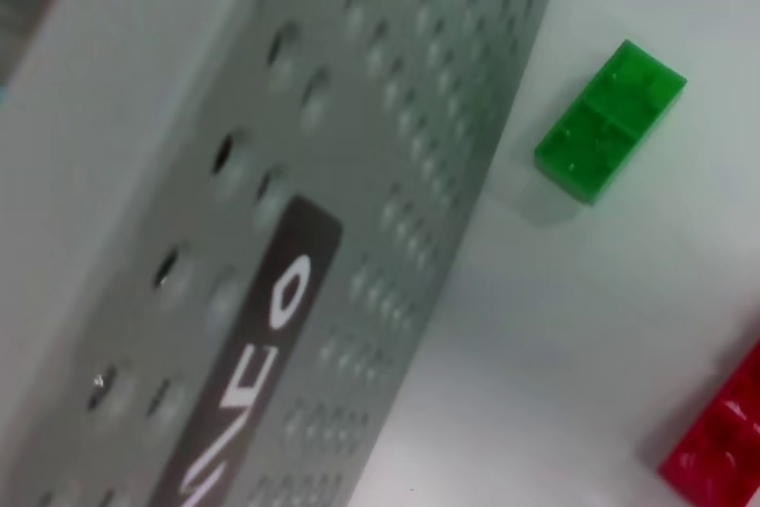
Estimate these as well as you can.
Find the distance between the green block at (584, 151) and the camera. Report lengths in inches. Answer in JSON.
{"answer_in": 8.0}
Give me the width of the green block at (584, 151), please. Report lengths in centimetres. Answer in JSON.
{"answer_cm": 1.5}
